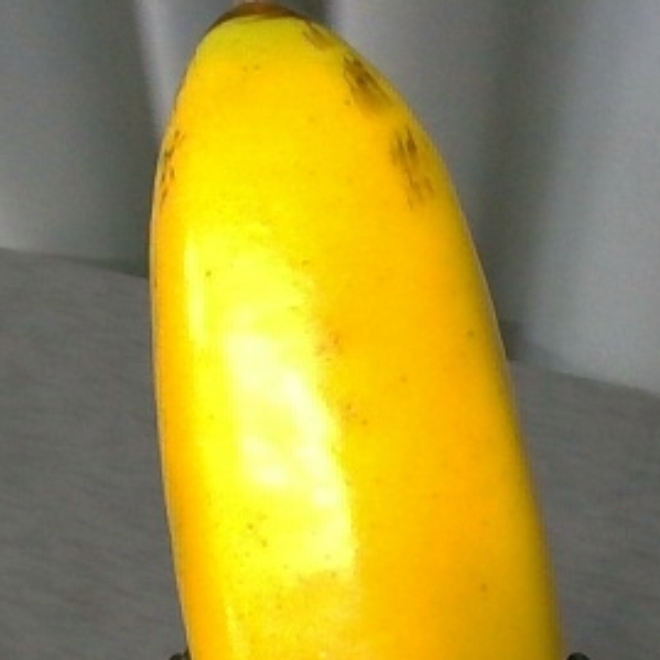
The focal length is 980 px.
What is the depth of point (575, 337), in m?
0.420
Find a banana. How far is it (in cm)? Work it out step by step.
Pixel: (364, 580)
Edges: (172, 534), (534, 505)
Size in the image = √((534 − 172)² + (534 − 505)²) = 363 px
Actual size ≈ 3.1 cm
Distance = focal length × actual size ÷ size in the image = 980 × 3.1 ÷ 363 = 8.4 cm
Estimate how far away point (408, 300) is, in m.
0.082
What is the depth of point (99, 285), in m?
0.459
